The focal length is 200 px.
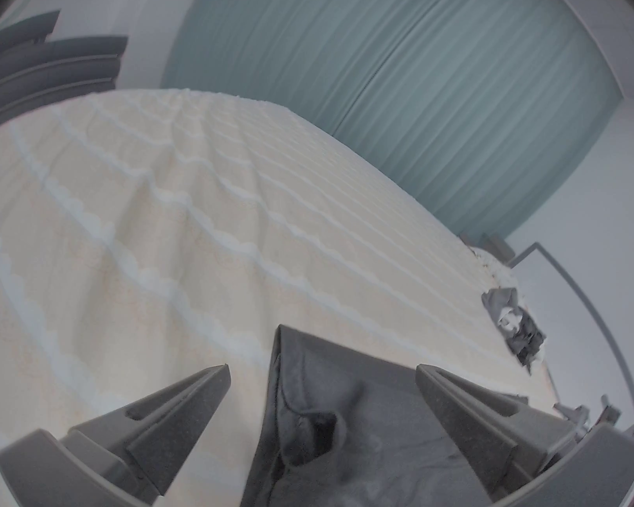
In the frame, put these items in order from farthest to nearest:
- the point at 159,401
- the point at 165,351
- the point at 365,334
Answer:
the point at 365,334 → the point at 165,351 → the point at 159,401

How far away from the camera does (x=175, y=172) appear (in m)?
0.189

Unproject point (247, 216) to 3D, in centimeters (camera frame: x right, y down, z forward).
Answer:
(-7.1, -3.9, 20.5)

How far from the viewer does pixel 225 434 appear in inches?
3.06

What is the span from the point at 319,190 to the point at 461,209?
62.82 inches

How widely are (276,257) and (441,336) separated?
26.4cm

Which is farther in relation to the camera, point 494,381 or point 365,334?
point 494,381

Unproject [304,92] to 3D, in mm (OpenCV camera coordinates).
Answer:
(-89, -1119, 1215)

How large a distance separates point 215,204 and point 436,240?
75.1cm

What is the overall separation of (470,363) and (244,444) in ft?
1.146

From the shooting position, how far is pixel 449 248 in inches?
30.09

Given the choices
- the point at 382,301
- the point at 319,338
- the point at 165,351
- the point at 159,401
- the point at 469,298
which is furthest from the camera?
the point at 469,298

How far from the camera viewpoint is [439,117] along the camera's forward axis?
44.03 inches

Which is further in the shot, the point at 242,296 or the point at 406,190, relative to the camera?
the point at 406,190

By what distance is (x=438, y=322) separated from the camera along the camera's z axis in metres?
0.282

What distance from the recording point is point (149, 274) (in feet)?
0.361

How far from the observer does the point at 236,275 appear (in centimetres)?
15.1

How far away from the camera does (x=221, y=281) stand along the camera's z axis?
14.0 centimetres

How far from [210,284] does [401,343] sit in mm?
200

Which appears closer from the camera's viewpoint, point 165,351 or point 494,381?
point 165,351

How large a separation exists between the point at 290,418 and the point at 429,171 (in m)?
1.660

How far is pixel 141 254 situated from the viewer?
4.53 inches

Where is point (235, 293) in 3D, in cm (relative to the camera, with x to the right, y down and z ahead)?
(-6.0, 2.9, 14.2)
